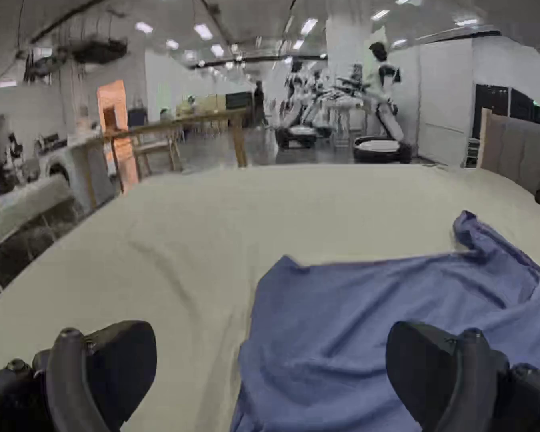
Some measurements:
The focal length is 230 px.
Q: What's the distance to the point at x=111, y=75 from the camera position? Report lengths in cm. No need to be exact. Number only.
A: 499
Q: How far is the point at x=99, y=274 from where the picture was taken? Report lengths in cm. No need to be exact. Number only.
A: 41
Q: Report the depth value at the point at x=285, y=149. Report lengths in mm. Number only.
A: 3783
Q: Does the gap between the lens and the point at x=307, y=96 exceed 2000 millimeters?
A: Yes.
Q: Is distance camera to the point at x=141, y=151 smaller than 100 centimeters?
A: No.
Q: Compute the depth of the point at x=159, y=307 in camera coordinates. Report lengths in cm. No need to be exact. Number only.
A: 33
